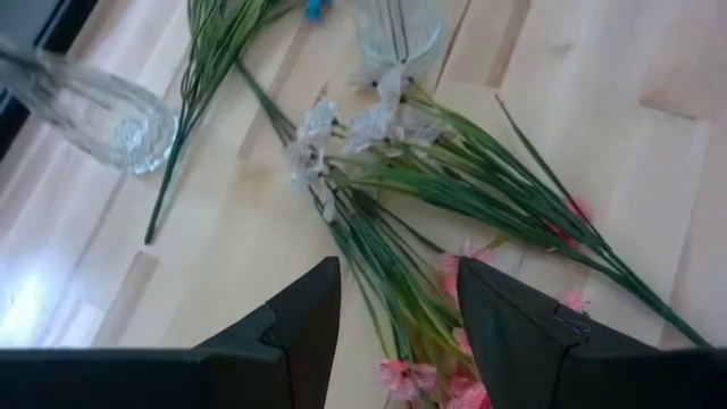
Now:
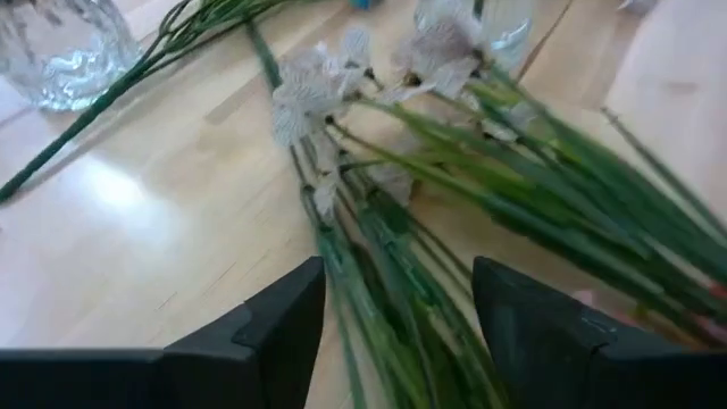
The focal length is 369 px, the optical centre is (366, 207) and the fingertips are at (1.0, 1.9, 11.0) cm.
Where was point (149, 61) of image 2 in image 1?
[184, 123]
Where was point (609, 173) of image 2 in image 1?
[494, 153]
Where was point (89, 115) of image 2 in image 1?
[167, 173]
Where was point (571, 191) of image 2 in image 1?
[468, 177]
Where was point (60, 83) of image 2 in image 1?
[137, 155]
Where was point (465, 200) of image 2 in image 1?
[408, 195]
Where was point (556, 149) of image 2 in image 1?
[461, 139]
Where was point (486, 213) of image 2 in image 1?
[420, 200]
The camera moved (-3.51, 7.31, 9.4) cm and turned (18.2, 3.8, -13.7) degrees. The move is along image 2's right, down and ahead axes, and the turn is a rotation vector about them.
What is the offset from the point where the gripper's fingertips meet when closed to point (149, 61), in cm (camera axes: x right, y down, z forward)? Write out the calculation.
Match in image 1: (184, 123)
Lens distortion: small
Corrected for the turn = (184, 123) rotated by (-18.2, -3.8, 13.7) degrees = (172, 197)
Parallax in y = 197 - 61 = 136 px
Pixels from centre = 197 - 207 = -10 px
Depth = (focal length · move down - pixels from centre · move ahead) / parallax = (369 · 7.31 - (-10) · 9.4) / 136 = (2697.39 - (-94)) / 136 = 2791.39 / 136 = 20.5 cm
Right of the camera ≈ -12.2 cm
Down from the camera ≈ -8.2 cm
Offset = (right, down, depth) - fingertips = (-12.2, -8.2, 20.5) - (1.0, 1.9, 11.0) = (-13.2, -10.1, 9.5) cm
Is that point where the fingertips would close? no
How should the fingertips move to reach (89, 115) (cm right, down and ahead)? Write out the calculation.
Match in image 1: (167, 173)
Lens distortion: small
Corrected for the turn = (167, 173) rotated by (-18.2, -3.8, 13.7) degrees = (134, 240)
Parallax in y = 240 - 115 = 125 px
Pixels from centre = 240 - 207 = 33 px
Depth = (focal length · move down - pixels from centre · move ahead) / parallax = (369 · 7.31 - 33 · 9.4) / 125 = (2697.39 - 310.2) / 125 = 2387.19 / 125 = 19.1 cm
Right of the camera ≈ -14.6 cm
Down from the camera ≈ -4.9 cm
Offset = (right, down, depth) - fingertips = (-14.6, -4.9, 19.1) - (1.0, 1.9, 11.0) = (-15.6, -6.8, 8.1) cm
Is that point where the fingertips would close? no
